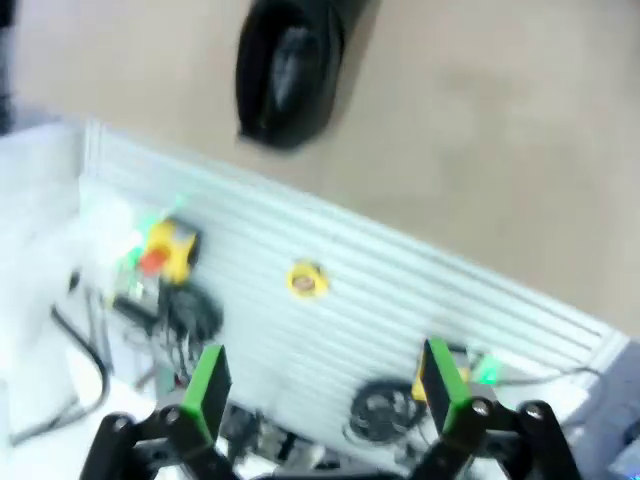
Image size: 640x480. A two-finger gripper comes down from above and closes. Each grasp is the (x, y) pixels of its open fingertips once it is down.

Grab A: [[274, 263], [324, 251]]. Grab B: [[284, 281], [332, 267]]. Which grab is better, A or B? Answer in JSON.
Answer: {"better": "B", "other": "slips"}

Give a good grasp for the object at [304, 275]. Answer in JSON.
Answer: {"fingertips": [[287, 262], [332, 292]]}

